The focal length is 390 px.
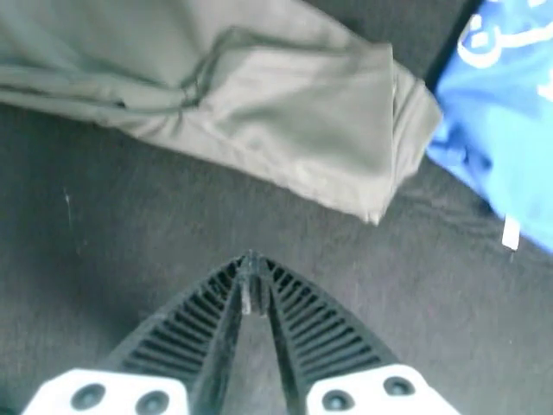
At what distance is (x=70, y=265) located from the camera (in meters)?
0.275

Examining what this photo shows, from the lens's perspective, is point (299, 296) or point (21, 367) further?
point (21, 367)

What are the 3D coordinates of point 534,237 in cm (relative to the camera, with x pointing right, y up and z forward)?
(19.2, -2.6, 28.8)

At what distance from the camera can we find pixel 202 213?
27.7cm

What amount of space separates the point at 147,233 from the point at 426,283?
0.206m

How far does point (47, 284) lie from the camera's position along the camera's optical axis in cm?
27.6

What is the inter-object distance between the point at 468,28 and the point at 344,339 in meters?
0.261

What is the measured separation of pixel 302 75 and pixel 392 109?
0.217 feet

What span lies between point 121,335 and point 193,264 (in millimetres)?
72

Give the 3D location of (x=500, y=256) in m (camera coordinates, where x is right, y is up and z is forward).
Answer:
(0.169, -0.040, 0.292)

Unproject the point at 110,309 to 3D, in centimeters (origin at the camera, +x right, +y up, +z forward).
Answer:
(-11.5, -7.6, 28.0)

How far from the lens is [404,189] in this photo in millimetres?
282

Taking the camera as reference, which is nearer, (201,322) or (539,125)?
(201,322)

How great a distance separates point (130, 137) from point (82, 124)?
0.033 metres

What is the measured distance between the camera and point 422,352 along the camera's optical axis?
0.976ft

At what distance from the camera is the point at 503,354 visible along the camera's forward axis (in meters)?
0.301

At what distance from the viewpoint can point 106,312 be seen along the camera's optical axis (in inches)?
11.01

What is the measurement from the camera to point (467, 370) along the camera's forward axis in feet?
0.987

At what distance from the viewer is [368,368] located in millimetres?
82

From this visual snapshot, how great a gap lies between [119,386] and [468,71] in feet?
0.927

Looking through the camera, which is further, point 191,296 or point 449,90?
point 449,90
